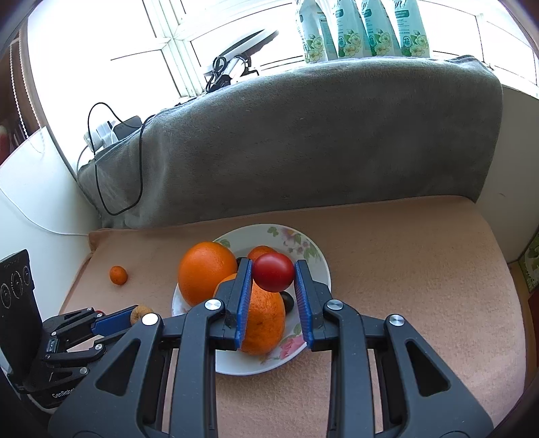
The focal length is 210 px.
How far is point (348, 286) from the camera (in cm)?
19.2
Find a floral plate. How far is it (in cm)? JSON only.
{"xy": [311, 251], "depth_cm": 20.8}
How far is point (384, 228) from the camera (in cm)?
22.1
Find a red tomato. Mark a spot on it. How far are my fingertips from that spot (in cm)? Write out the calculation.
Where the fingertips would meet: pixel (272, 269), depth: about 12.9 cm
Red tomato: pixel (274, 272), depth: about 11.1 cm
Ahead = object depth - fingertip depth = 11.1 - 12.9 = -1.8 cm
Right of the fingertips: about 0.1 cm
Down from the fingertips: about -0.4 cm
Total distance = sqrt(ahead^2 + right^2 + down^2) = sqrt((-1.8)^2 + 0.1^2 + (-0.4)^2) = 1.8 cm
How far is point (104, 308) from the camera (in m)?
0.26
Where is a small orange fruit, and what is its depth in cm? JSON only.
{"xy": [118, 275], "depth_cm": 28.8}
